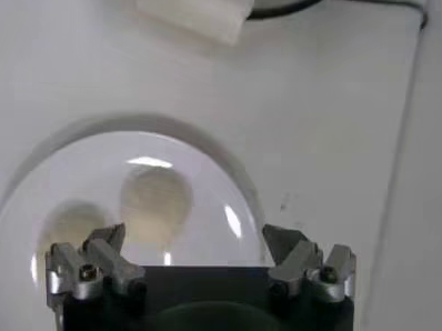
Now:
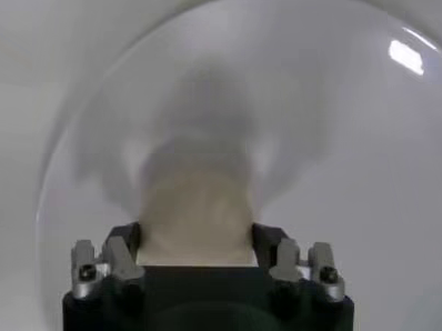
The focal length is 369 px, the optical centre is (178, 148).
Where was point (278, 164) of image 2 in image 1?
[134, 222]
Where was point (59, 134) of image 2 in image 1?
[12, 184]
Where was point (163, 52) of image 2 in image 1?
[79, 152]
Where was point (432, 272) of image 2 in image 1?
hidden
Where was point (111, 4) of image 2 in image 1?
[57, 117]
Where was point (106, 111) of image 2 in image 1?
[40, 178]
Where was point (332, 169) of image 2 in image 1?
[165, 230]
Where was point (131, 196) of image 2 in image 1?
[46, 226]
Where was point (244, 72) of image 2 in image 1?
[123, 169]
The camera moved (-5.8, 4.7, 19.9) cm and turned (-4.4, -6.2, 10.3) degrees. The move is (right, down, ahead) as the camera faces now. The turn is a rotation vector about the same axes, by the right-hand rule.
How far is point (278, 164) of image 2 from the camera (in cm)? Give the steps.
In image 1: (134, 222)
Lens distortion: small
With the camera's turn undone = (134, 222) rotated by (4.4, 6.2, -10.3) degrees = (185, 196)
Shift in x = 185 − 278 = -93 px
Pixels from centre = 185 − 178 = 7 px
Depth = (focal length × move right − pixels from centre × move ahead) / shift = (369 × (-5.8) − 7 × 19.9) / (-93) = (-2140.2 − 139.3) / (-93) = -2279.5 / (-93) = 24.5 cm
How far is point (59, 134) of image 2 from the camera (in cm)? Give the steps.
In image 1: (12, 184)
Lens distortion: small
With the camera's turn undone = (12, 184) rotated by (4.4, 6.2, -10.3) degrees = (65, 179)
Shift in y = 179 − 134 = 45 px
Pixels from centre = 179 − 148 = 31 px
Depth = (focal length × move down − pixels from centre × move ahead) / shift = (369 × 4.7 − 31 × 19.9) / 45 = (1734.3 − 616.9) / 45 = 1117.4 / 45 = 24.8 cm
